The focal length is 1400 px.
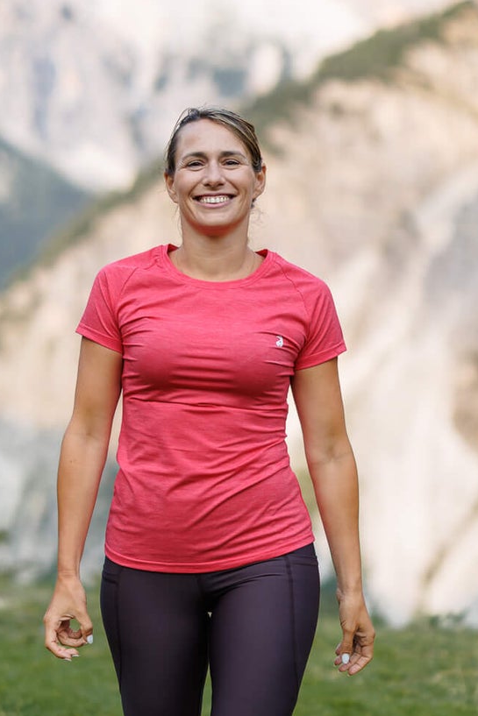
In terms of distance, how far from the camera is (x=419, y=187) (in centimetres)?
6259

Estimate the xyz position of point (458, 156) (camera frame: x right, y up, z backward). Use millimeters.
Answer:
(9896, 9105, -63675)

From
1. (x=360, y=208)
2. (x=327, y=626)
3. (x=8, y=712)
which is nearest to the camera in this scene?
(x=8, y=712)

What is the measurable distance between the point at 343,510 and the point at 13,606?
7098mm

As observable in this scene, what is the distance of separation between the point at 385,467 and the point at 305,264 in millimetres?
12342

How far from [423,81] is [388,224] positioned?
7.97m

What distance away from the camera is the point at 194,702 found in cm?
379

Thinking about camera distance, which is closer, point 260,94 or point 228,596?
point 228,596

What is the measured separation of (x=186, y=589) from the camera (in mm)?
3643

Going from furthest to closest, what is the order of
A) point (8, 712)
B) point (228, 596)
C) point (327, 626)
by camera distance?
point (327, 626) > point (8, 712) > point (228, 596)

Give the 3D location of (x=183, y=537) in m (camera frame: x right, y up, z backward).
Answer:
(-0.14, -0.47, -3.61)

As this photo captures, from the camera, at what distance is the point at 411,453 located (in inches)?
1952

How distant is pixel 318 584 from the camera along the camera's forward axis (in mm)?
3818

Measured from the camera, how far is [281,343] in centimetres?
369

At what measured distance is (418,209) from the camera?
61.2 meters

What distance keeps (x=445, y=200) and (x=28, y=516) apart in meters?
22.5

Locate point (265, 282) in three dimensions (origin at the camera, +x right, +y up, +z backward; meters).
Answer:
(0.07, 0.21, -3.83)

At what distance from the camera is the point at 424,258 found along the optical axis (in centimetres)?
5832

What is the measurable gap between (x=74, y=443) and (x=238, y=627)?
0.69 metres

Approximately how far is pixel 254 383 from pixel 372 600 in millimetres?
44064

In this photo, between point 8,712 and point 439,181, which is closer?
point 8,712

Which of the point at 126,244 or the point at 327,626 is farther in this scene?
the point at 126,244

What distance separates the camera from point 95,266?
65.0 m
